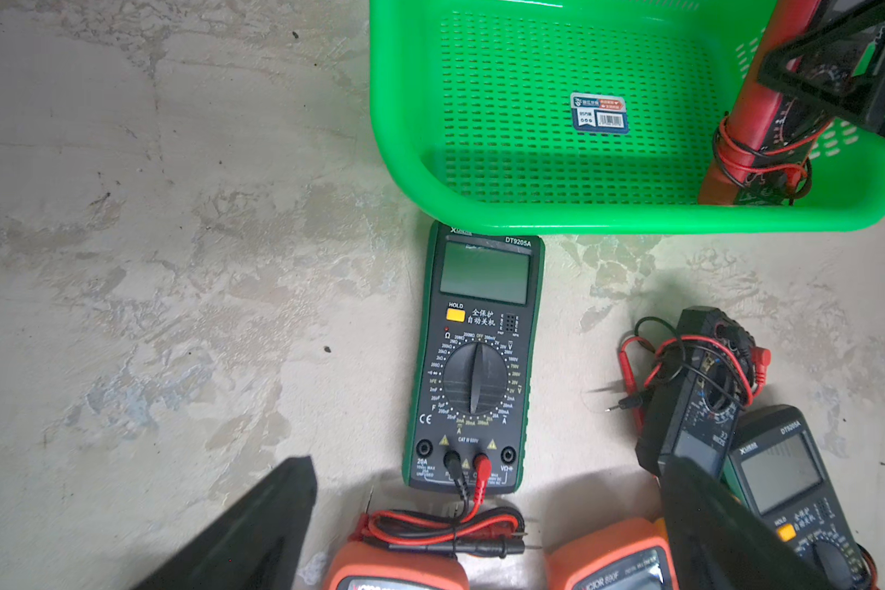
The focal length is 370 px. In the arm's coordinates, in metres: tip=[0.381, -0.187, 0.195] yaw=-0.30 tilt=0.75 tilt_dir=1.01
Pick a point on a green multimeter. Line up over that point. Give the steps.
Green multimeter: at (483, 271)
Where the gripper would land: (440, 413)
Offset right in the picture: about 0.026 m
Offset up in the picture: about 0.088 m
Picture right, in the arm's axes = (cos(yaw), sin(yaw)) = (cos(-0.30), sin(-0.30)) = (0.955, -0.296)
Picture up, in the arm's axes = (-sin(yaw), cos(yaw)) = (0.296, 0.955)
Move = offset right * picture right + offset up * picture up = 0.026 * (0.955, -0.296) + 0.088 * (0.296, 0.955) = (0.051, 0.076) m
Goal = tip + move = (0.381, -0.187) + (0.051, 0.076) = (0.432, -0.111) m
Distance to move = sqrt(0.051^2 + 0.076^2) = 0.092 m
Lined up before moving (within 0.02 m)? 0.092 >= 0.02, so no
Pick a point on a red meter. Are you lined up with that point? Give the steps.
Red meter: at (373, 576)
Where the gripper would land: (440, 413)
Offset right in the picture: about -0.034 m
Offset up in the picture: about -0.075 m
Picture right, in the arm's axes = (cos(yaw), sin(yaw)) = (cos(-0.30), sin(-0.30)) = (0.955, -0.296)
Picture up, in the arm's axes = (-sin(yaw), cos(yaw)) = (0.296, 0.955)
Move = offset right * picture right + offset up * picture up = -0.034 * (0.955, -0.296) + (-0.075) * (0.296, 0.955) = (-0.055, -0.062) m
Goal = tip + move = (0.381, -0.187) + (-0.055, -0.062) = (0.326, -0.249) m
Distance to move = sqrt((-0.055)^2 + (-0.062)^2) = 0.083 m
Lined up (within 0.02 m)? 0.083 >= 0.02, so no
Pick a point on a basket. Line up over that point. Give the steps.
Basket: at (505, 29)
Where the gripper would land: (440, 413)
Offset right in the picture: about 0.049 m
Offset up in the picture: about 0.299 m
Picture right, in the arm's axes = (cos(yaw), sin(yaw)) = (cos(-0.30), sin(-0.30)) = (0.955, -0.296)
Picture up, in the arm's axes = (-sin(yaw), cos(yaw)) = (0.296, 0.955)
Move = offset right * picture right + offset up * picture up = 0.049 * (0.955, -0.296) + 0.299 * (0.296, 0.955) = (0.135, 0.271) m
Goal = tip + move = (0.381, -0.187) + (0.135, 0.271) = (0.516, 0.084) m
Distance to move = sqrt(0.135^2 + 0.271^2) = 0.303 m
Lined up before moving (within 0.02 m)? 0.303 >= 0.02, so no
